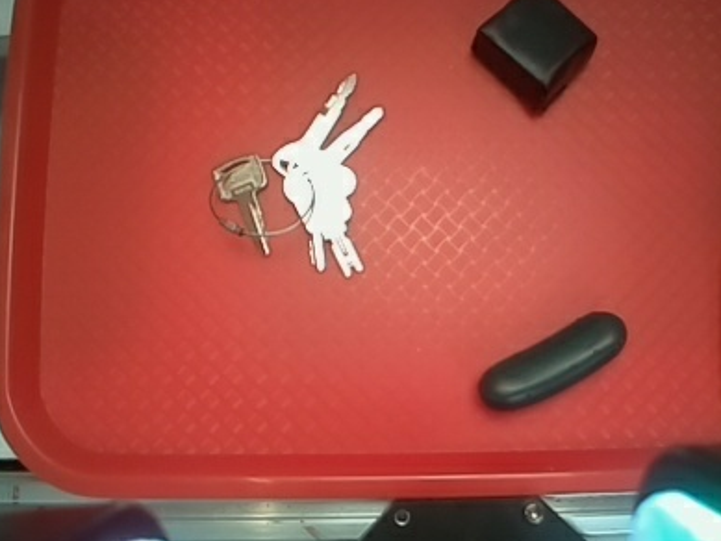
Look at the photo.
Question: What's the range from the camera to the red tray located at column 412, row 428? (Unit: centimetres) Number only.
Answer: 29.2

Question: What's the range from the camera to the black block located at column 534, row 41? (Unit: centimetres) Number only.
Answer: 29.8

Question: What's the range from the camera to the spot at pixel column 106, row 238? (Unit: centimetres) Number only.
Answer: 31.9

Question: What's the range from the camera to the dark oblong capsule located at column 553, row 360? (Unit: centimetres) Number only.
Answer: 27.8

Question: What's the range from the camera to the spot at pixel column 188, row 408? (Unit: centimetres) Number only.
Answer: 30.1

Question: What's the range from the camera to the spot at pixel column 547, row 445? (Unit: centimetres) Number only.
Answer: 28.6

